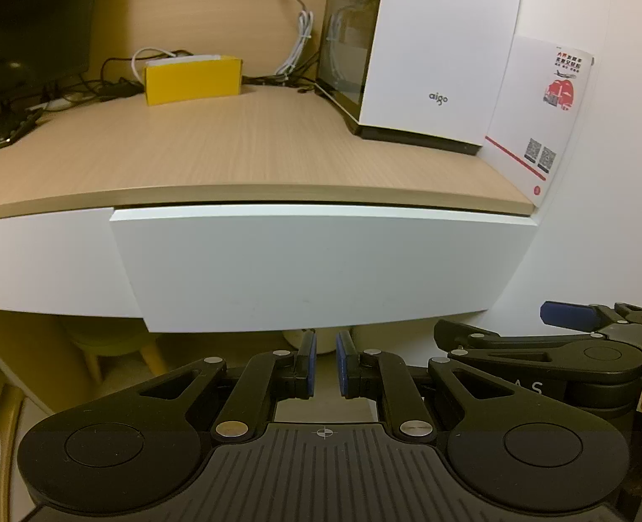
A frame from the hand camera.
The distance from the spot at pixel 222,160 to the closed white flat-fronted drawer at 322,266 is 5.9 in.
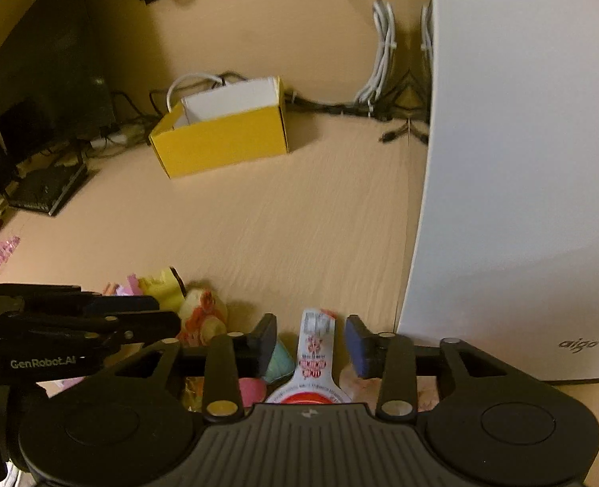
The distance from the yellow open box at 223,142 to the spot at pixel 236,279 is 8.3 in.
